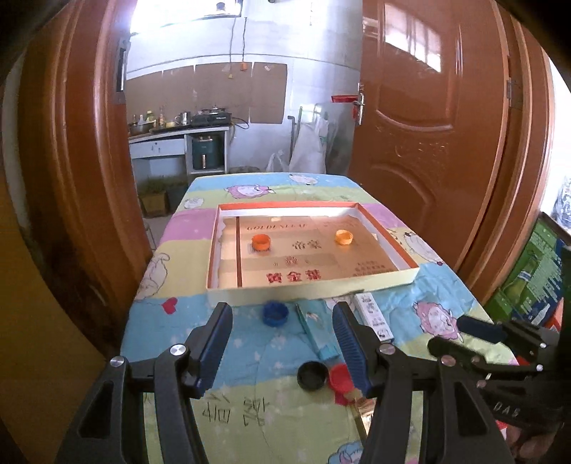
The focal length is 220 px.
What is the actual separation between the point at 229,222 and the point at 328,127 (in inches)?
57.93

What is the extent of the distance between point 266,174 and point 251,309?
1.818 ft

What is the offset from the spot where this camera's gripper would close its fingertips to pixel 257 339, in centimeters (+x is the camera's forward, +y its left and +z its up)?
(8.9, 2.8, -6.2)

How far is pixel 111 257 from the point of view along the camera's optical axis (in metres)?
0.207

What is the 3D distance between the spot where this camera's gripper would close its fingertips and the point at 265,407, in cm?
11.1

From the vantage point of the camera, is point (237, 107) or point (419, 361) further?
point (237, 107)

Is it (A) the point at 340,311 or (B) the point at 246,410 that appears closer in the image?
(A) the point at 340,311

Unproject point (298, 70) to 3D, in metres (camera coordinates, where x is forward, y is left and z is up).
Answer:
(1.610, -0.148, 1.757)

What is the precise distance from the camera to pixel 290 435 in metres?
0.136

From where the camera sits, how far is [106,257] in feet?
0.649

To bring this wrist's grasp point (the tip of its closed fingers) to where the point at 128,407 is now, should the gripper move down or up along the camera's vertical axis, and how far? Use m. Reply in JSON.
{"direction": "down", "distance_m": 0.018}

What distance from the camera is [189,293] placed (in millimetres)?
262

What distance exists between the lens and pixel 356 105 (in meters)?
0.927

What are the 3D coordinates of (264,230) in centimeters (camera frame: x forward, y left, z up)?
(39.6, 3.5, 3.4)

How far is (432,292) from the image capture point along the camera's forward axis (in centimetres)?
28.7

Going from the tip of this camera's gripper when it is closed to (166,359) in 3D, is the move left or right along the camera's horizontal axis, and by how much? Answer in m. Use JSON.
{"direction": "left", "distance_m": 0.043}

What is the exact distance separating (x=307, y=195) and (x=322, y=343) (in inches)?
16.47

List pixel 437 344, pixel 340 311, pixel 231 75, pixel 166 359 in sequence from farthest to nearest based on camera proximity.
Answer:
pixel 231 75, pixel 437 344, pixel 340 311, pixel 166 359

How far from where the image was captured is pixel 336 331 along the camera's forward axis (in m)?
0.109

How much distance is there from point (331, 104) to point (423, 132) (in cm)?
158.2

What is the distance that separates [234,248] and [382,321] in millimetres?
241

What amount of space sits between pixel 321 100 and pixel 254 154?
0.904m

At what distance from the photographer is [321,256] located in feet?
1.119

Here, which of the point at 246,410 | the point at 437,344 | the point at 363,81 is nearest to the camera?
the point at 437,344

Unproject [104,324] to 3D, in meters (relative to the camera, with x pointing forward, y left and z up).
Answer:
(0.172, 0.200, -0.084)

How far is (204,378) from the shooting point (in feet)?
0.222

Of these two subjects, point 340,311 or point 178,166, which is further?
point 178,166
